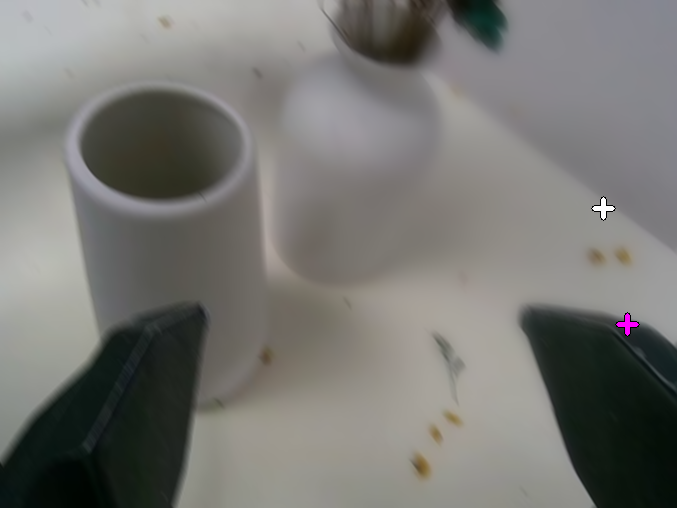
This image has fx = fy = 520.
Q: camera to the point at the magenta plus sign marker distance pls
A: roughly 79 mm
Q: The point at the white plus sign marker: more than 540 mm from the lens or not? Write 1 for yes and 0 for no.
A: 0
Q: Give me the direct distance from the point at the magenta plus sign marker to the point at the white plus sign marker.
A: roughly 370 mm
